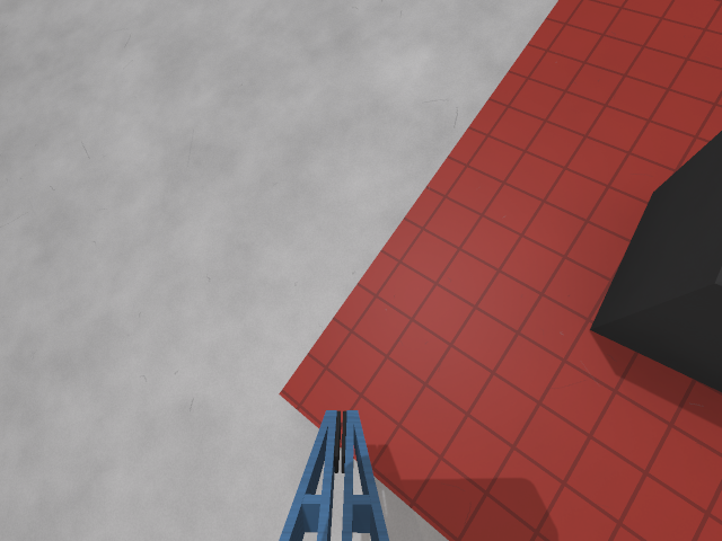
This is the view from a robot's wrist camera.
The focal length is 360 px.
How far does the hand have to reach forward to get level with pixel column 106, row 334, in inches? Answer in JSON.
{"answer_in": 3.8}
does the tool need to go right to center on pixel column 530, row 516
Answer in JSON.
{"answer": true}
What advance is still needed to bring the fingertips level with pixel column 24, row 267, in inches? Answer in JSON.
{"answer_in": 5.5}
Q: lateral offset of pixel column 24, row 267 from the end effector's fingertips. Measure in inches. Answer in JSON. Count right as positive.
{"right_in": -8.6}
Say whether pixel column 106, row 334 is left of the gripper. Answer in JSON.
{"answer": true}
